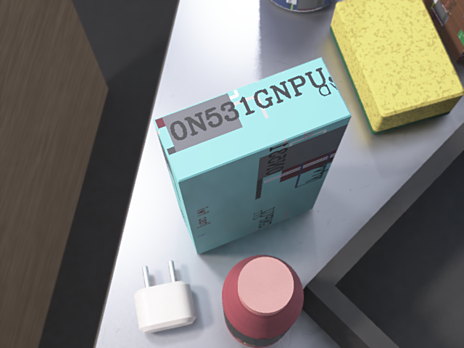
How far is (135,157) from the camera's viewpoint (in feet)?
4.606

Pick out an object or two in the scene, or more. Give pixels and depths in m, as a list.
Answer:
- bottle (261, 300): 0.336 m
- box (253, 153): 0.316 m

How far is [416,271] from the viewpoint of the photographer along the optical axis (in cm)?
46.5

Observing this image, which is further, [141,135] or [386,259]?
[141,135]

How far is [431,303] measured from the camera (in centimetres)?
45.7

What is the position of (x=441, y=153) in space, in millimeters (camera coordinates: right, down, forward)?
(139, -14, 418)

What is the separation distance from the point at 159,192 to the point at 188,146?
0.178m

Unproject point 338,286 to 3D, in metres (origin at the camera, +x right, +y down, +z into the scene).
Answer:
(0.078, 0.082, 0.462)

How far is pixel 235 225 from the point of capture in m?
0.436

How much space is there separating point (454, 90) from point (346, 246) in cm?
16.2

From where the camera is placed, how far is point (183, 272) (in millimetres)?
469

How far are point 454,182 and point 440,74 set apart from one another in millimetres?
84

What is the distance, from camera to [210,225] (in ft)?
1.347

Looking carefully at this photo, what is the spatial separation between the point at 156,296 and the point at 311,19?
268 millimetres

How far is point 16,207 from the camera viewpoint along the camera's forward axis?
1040 millimetres

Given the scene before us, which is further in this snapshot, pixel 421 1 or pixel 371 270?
pixel 421 1

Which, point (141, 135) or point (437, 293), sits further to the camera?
point (141, 135)

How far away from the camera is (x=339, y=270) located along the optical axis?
39.3 centimetres
